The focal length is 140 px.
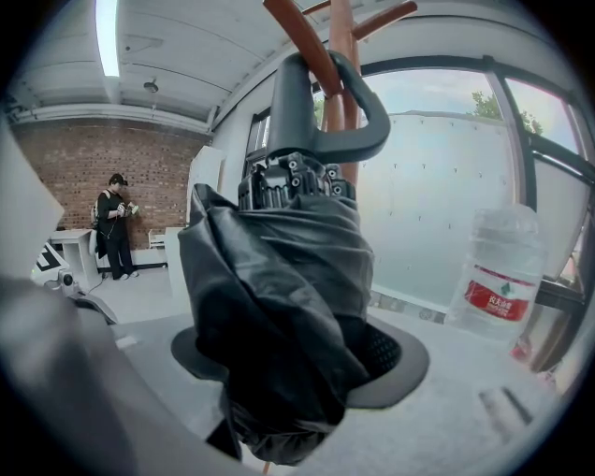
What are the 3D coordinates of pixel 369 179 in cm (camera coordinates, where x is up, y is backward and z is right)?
(39.6, -85.7, 48.4)

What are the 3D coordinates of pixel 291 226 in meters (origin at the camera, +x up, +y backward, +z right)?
(0.007, -0.089, -0.004)

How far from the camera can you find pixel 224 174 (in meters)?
1.561

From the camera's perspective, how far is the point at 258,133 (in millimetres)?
1679

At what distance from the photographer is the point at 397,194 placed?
0.749 metres

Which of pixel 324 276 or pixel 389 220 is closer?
pixel 324 276

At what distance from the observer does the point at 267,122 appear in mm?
1620

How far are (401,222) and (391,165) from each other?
14.36 inches

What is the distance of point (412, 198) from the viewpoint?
2.274ft

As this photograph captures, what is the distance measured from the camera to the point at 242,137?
158.8cm

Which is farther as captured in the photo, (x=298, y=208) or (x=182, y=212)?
(x=182, y=212)

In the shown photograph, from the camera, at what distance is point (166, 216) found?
1882 mm

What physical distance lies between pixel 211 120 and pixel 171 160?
3.136 ft

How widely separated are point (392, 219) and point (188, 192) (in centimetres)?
270.2

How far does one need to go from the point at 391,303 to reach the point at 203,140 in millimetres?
3467

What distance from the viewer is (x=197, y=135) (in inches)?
74.11

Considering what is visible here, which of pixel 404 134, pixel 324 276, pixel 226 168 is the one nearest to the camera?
pixel 324 276

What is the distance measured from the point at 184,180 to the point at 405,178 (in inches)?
117.58

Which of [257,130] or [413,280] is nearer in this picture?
[413,280]

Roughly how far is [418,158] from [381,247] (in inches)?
23.88

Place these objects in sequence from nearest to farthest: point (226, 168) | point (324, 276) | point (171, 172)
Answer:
point (324, 276), point (226, 168), point (171, 172)

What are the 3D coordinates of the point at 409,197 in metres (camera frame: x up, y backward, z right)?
(0.237, -0.704, 0.668)

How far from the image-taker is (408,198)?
0.708 meters
